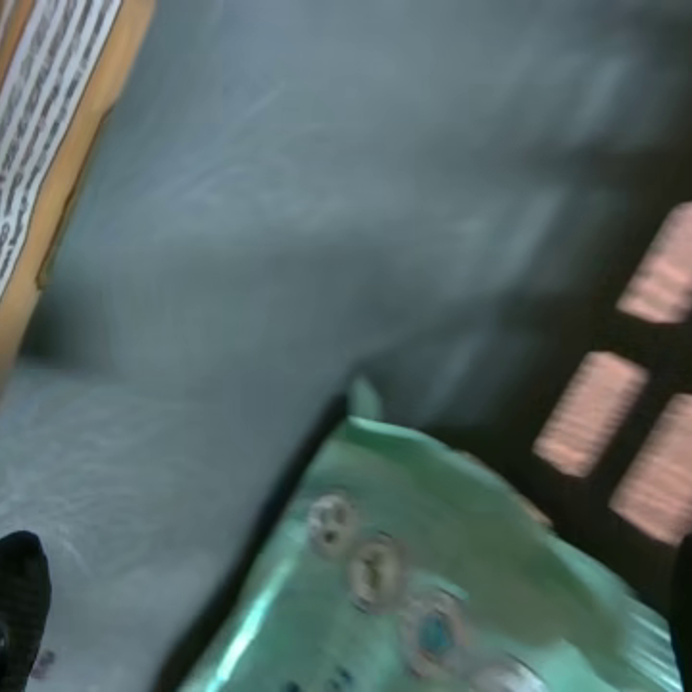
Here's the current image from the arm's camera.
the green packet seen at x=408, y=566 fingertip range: 1.0 inches.
